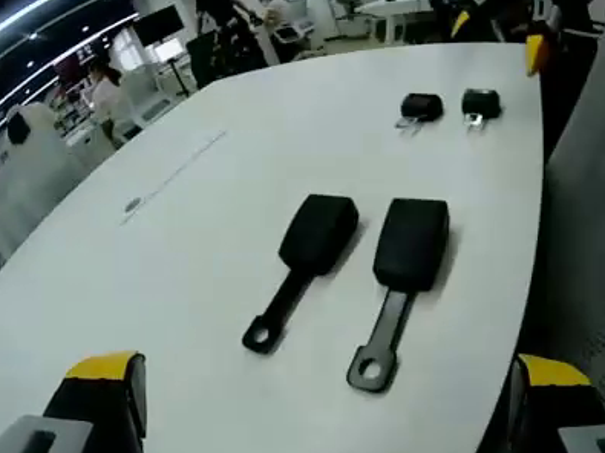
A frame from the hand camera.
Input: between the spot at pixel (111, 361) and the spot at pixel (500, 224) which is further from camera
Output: spot at pixel (500, 224)
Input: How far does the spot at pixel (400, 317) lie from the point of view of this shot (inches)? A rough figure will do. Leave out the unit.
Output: 9
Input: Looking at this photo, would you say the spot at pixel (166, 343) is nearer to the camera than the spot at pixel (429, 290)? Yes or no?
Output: No.
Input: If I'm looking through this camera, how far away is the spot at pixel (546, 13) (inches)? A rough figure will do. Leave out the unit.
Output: 9
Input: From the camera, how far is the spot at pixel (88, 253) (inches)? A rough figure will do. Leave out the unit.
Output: 22
